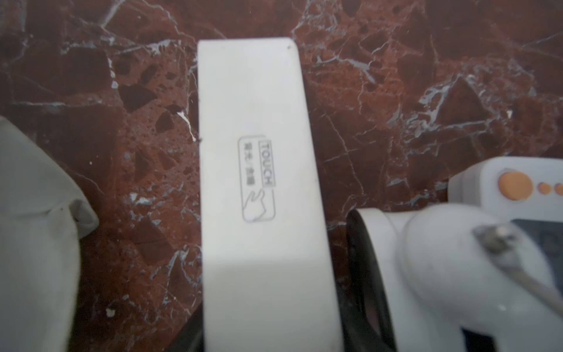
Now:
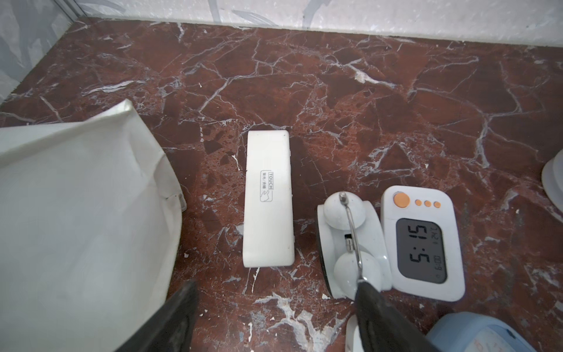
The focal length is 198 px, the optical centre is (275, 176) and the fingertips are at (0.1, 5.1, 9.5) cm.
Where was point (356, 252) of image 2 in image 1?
out of view
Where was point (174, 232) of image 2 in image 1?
[61, 295]
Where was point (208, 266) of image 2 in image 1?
[157, 327]
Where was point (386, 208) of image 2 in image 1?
[485, 202]
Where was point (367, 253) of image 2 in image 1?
out of view
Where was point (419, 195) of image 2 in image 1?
[544, 174]
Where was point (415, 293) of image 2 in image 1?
out of view
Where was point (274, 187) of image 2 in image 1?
[277, 179]
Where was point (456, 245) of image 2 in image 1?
out of view
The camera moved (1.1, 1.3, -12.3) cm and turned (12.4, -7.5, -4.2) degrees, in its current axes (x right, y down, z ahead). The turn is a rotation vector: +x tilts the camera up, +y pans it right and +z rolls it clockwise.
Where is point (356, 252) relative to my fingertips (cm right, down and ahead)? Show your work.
Match in image 1: out of view, so can't triangulate
Depth by eye: about 14.2 cm
Right of the camera: about 5.8 cm
Down from the camera: about 5.0 cm
Offset = (right, down, depth) - fingertips = (5.8, 5.0, 14.2) - (0.1, 5.1, 9.5) = (5.7, -0.1, 4.7) cm
Would the fingertips close on that exact spot? no
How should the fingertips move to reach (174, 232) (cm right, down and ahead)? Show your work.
Match in image 1: (61, 295)
Lens distortion: small
Corrected for the turn = (61, 295) rotated by (-12.4, 7.5, 4.2) degrees = (75, 324)
Shift in x = 75 - 174 = -99 px
Pixels from centre = 75 - 275 = -200 px
Depth = (focal length * move right - pixels from centre * move ahead) / shift = (198 * 1.1 - (-200) * (-12.3)) / (-99) = (217.8 - 2460) / (-99) = -2242.2 / (-99) = 22.6 cm
Right of the camera: about -11.5 cm
Down from the camera: about 5.9 cm
Offset = (right, down, depth) - fingertips = (-11.5, 5.9, 22.6) - (0.1, 5.1, 9.5) = (-11.6, 0.8, 13.1) cm
Would the fingertips close on that exact spot? no
